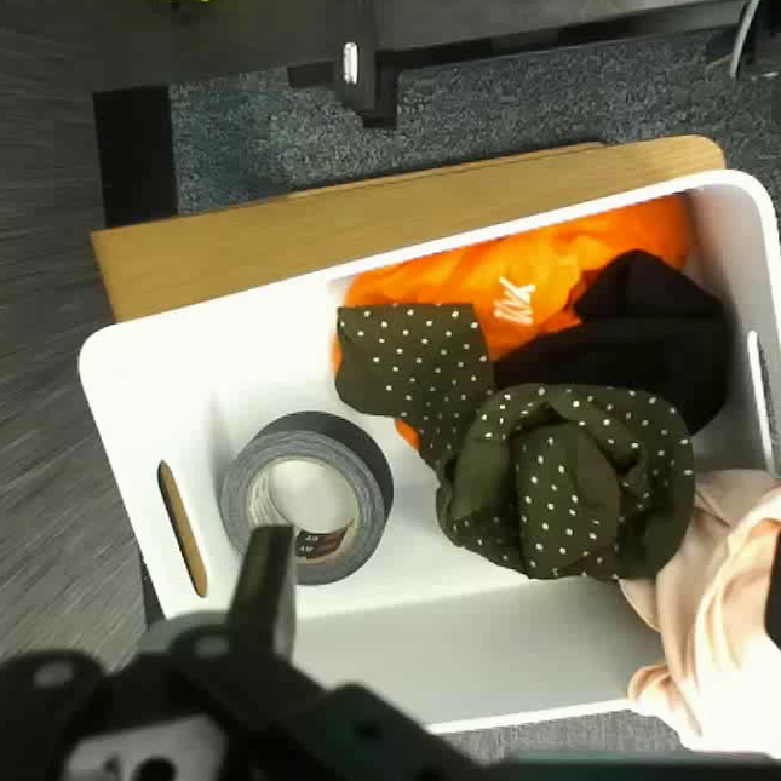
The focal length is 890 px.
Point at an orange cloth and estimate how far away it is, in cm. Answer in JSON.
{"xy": [523, 266], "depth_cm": 55.0}
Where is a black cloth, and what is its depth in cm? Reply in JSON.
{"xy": [642, 345], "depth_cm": 53.7}
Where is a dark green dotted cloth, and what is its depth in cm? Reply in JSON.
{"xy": [572, 477], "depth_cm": 55.0}
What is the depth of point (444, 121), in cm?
122.5
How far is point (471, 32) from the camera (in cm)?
48.5
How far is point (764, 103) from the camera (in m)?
1.18
